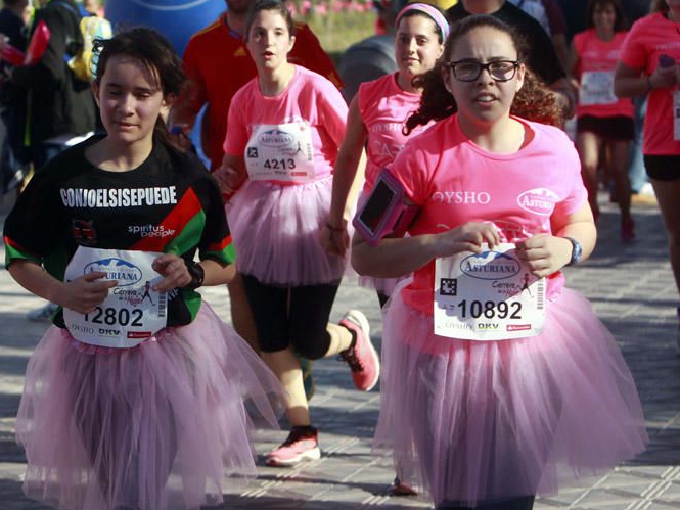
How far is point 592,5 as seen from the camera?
70.8 feet

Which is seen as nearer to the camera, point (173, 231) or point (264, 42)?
point (173, 231)

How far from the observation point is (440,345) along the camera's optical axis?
22.9ft

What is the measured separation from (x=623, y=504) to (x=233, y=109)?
257 centimetres

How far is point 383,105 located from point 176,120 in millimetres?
2038

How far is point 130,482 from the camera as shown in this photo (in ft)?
24.0

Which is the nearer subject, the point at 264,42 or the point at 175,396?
the point at 175,396

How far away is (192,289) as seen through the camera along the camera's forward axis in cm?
757

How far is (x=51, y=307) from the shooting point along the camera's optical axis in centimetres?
1625

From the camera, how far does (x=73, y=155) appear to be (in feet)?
24.3

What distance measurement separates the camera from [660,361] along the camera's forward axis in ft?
44.8

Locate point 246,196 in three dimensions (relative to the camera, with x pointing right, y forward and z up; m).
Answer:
(-0.41, 10.74, 0.25)

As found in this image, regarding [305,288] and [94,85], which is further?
[305,288]

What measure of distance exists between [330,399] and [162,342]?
16.5ft

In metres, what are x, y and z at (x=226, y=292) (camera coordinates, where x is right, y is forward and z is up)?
(-0.83, 17.91, -0.28)

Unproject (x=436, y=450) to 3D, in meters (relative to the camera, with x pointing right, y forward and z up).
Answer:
(0.27, 6.92, -0.55)

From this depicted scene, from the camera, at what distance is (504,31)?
6.91m

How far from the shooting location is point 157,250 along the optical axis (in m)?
7.38

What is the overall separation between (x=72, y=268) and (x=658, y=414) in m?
4.95

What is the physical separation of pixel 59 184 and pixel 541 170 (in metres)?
1.46

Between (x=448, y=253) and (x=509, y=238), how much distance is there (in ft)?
0.97
